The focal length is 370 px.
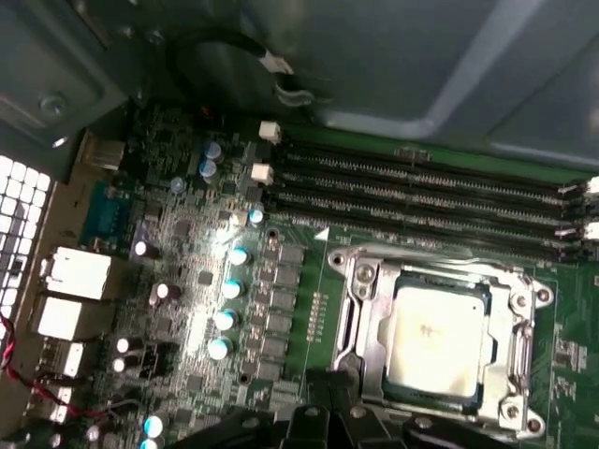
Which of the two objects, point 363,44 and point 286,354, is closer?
point 363,44

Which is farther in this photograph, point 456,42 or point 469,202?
point 469,202

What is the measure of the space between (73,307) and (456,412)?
163 mm

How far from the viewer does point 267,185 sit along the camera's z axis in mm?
171

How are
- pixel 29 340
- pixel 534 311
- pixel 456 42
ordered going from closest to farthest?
pixel 456 42 → pixel 29 340 → pixel 534 311

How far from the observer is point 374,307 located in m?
0.162

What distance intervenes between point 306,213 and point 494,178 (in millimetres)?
91

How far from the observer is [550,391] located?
0.526ft

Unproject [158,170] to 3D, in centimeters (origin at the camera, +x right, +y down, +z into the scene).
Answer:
(-6.8, -2.9, 18.1)

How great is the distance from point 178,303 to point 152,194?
5.4 cm

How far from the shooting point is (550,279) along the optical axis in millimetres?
169

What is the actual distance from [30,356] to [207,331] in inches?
2.71

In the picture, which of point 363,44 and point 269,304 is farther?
point 269,304

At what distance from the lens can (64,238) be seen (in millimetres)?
153

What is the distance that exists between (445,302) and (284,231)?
7.8 cm

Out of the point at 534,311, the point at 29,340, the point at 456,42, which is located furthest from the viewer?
the point at 534,311

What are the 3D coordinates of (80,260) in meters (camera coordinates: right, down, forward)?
(-0.085, 0.012, 0.144)

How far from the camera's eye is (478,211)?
0.173 m

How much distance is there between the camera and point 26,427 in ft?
0.486

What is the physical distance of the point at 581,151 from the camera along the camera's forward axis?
6.45 inches

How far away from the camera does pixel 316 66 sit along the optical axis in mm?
146

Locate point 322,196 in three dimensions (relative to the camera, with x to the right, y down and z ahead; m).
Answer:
(0.012, -0.016, 0.176)

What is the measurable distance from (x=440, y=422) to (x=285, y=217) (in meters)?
0.105
